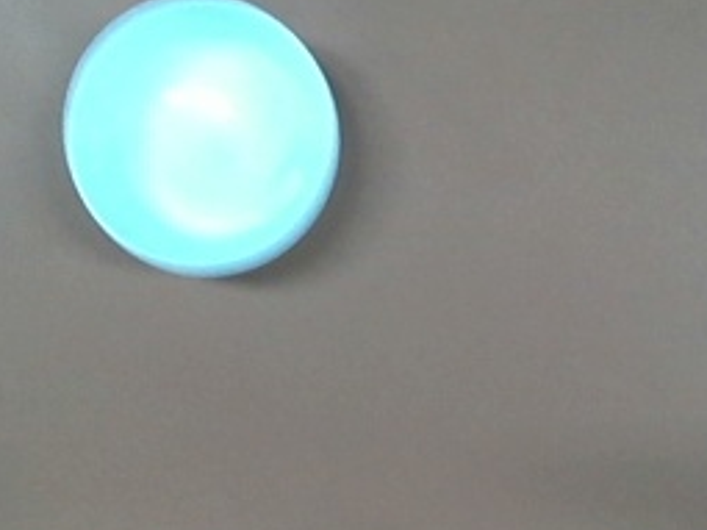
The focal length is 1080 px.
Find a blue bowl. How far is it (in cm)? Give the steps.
Location: (201, 137)
Endpoints: (62, 134), (339, 134)
Apparent span = 339 - 62 = 277 px
True span ≈ 12.3 cm
Distance from the camera = focal length * true span / apparent span = 1080 * 12.3 / 277 = 48.0 cm
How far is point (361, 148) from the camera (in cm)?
51.1
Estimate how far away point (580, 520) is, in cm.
52.2
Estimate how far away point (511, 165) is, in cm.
50.7
